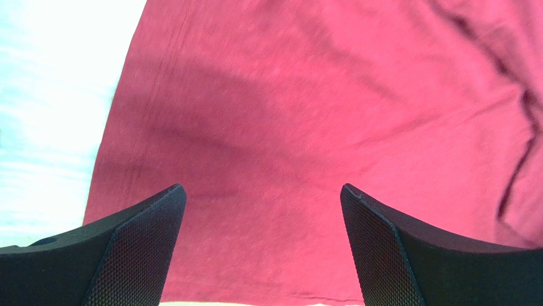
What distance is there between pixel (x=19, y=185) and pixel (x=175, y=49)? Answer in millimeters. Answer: I get 116 mm.
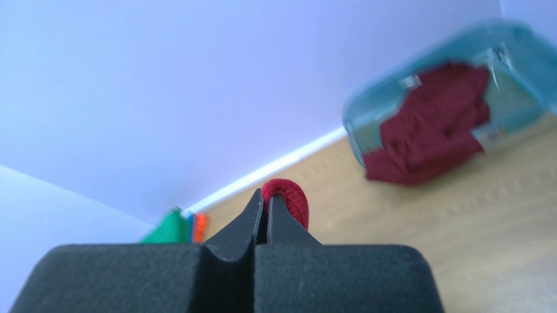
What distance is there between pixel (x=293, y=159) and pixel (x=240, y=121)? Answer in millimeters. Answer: I get 188 mm.
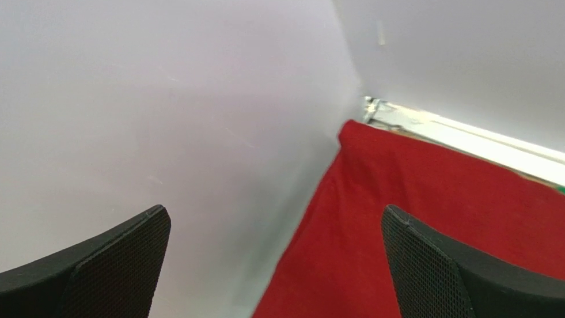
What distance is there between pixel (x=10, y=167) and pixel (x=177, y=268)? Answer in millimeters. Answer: I get 144 mm.
